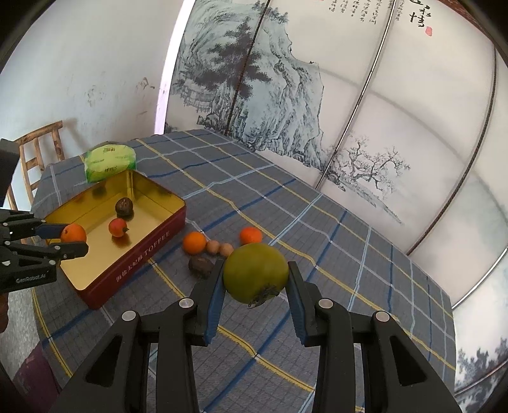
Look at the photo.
Dragging both straight at the camera, does the green fruit at column 256, row 270 reach it before the red fruit at column 117, row 227?
(1) no
(2) yes

2

If the green fruit at column 256, row 270 had been mistakenly moved to exactly where the red fruit at column 117, row 227 is, which way would it need to go back in the image, right or left?
(1) right
(2) left

1

Suppose a tracker confused the two and placed the green fruit at column 256, row 270 at the red fruit at column 117, row 227's location. In the image, is its error toward the left or right?
(1) left
(2) right

1

With one ping from a sonar on the camera, would it pick up the echo off the green fruit at column 256, row 270 after the one off the red fruit at column 117, row 227?
(1) yes
(2) no

2

